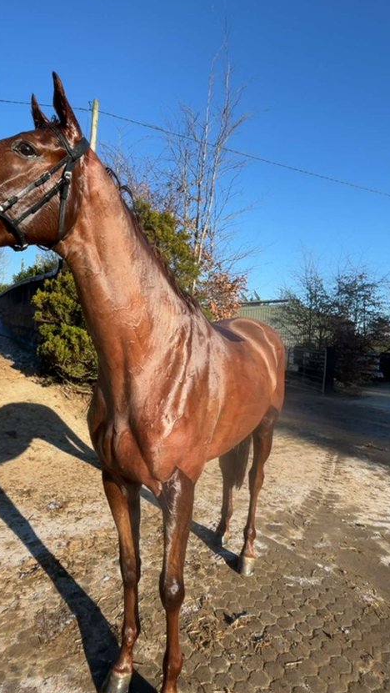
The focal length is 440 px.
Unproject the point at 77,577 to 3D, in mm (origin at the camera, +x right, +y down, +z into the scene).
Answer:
(-873, 1688, 3217)

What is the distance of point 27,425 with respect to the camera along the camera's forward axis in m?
6.48

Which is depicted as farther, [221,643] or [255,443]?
[255,443]

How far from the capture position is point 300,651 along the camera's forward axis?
8.78 ft

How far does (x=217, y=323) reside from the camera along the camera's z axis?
3833mm

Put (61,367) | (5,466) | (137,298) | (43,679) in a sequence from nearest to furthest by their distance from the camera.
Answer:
(137,298) → (43,679) → (5,466) → (61,367)

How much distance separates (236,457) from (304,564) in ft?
3.30

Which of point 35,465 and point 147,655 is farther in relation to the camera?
point 35,465

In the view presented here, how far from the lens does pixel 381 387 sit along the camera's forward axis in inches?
837

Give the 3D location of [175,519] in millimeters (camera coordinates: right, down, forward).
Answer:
(-95, 785, 2024)

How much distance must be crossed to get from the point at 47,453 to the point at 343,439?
576cm

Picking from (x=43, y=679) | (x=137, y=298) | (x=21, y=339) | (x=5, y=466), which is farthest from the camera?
(x=21, y=339)

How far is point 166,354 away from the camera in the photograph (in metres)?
2.04

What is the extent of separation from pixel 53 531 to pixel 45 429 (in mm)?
2910

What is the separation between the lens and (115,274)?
1.84 metres

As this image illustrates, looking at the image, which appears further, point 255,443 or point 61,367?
point 61,367

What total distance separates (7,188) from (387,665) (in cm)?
321

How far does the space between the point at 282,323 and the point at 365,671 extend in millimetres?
19511

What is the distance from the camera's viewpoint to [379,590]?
346 centimetres

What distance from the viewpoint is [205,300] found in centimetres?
964

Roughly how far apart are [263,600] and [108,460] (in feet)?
6.08

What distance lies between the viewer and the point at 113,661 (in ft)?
7.97

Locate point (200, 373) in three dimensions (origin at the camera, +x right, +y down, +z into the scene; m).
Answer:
(0.02, 0.13, 2.19)
